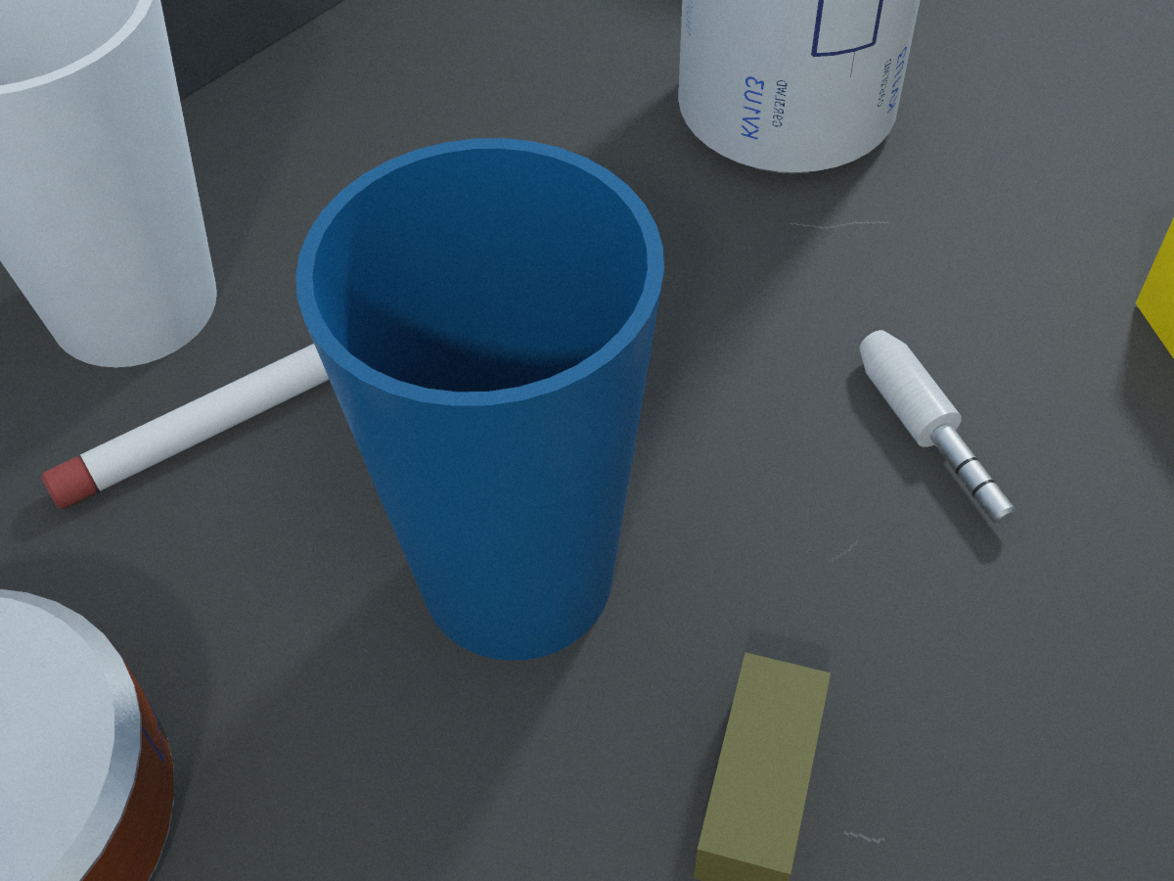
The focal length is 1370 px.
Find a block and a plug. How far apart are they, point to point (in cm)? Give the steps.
Block: pixel (762, 772), depth ≈ 28.7 cm
Plug: pixel (929, 416), depth ≈ 34.9 cm
Gap in the image plane ≈ 9.1 cm
Depth gap = 34.9 − 28.7 = 6.2 cm
Straight-line distance = √(gap in the image plane² + depth gap²) = √(9.1² + 6.2²) = 11.0 cm
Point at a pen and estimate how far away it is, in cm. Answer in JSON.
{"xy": [184, 427], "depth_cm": 35.5}
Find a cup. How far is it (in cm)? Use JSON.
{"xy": [489, 314], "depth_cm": 29.9}
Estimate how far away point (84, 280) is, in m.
0.347
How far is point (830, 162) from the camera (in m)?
0.411
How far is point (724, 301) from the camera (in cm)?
39.0
